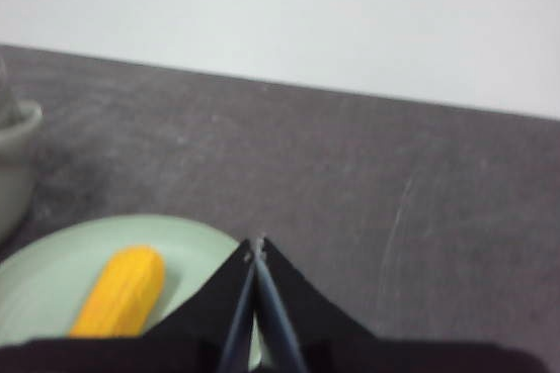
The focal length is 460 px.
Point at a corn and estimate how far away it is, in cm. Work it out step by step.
Location: (123, 290)
Edges: (95, 283), (149, 313)
Apparent span = sqrt((149 - 95)**2 + (313 - 283)**2) = 62 px
Actual span ~ 4.2 cm
Depth = focal length * actual span / apparent span = 460 * 4.2 / 62 = 31.2 cm
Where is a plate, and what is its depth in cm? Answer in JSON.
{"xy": [35, 284], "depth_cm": 33.8}
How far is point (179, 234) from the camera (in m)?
0.39
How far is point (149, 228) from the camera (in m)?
0.39
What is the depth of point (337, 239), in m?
0.42
